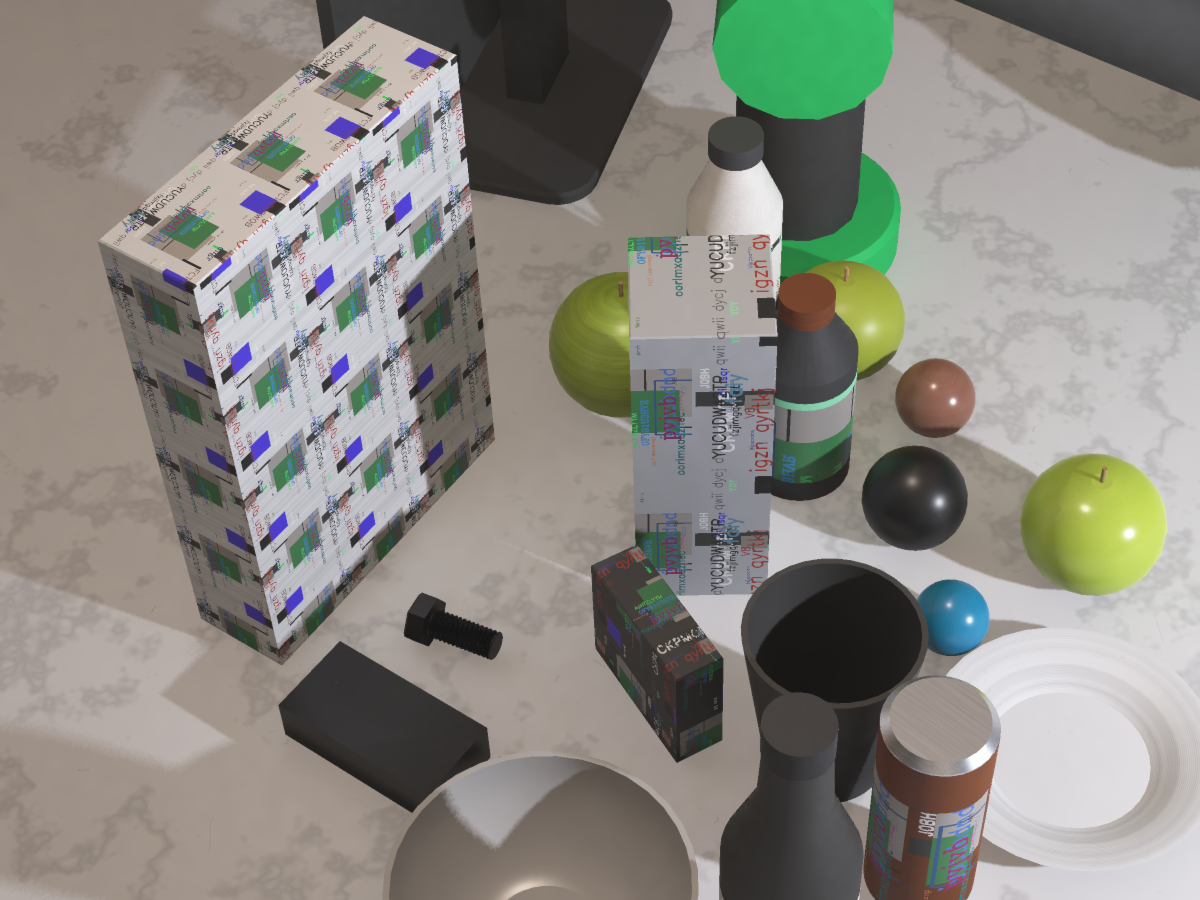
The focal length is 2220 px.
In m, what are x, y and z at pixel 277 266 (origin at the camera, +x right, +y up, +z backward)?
(-0.147, 0.083, -1.010)

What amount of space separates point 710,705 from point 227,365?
293 mm

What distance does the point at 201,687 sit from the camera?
3.819 feet

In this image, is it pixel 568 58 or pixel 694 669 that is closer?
pixel 694 669

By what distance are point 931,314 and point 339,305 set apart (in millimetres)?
415

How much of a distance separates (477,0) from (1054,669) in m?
0.543

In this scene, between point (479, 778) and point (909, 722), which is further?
point (479, 778)

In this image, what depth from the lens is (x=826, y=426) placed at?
1.193 metres

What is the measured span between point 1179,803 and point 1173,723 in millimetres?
48

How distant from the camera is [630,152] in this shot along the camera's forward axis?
56.45 inches

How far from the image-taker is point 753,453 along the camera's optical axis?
110.7 centimetres

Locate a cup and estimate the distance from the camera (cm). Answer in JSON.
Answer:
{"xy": [835, 650], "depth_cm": 111.6}

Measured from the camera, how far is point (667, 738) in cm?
112.0

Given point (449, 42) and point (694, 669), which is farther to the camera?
point (449, 42)

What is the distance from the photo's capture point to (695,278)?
3.512ft

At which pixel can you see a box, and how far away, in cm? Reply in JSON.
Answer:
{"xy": [703, 408], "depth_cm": 108.2}

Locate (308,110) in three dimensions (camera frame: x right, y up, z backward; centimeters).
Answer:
(-13.6, 15.9, -103.9)

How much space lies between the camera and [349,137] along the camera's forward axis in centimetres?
102.5

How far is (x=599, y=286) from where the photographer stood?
1245 mm
